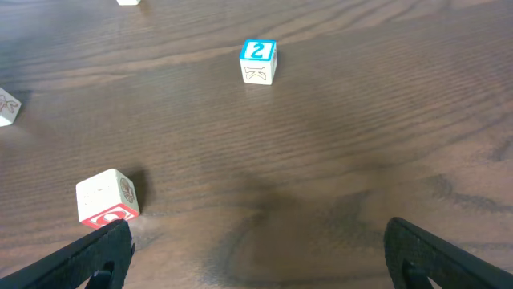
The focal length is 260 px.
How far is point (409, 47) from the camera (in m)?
0.263
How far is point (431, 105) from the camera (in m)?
0.224
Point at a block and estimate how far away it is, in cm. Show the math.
Pixel: (257, 57)
Edges: (258, 39), (258, 83)
Apparent size = 83 - 39 = 44 px
Actual size ≈ 4.1 cm
Depth = focal length * actual size / apparent size = 260 * 4.1 / 44 = 24.2 cm
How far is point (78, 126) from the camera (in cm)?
25.6
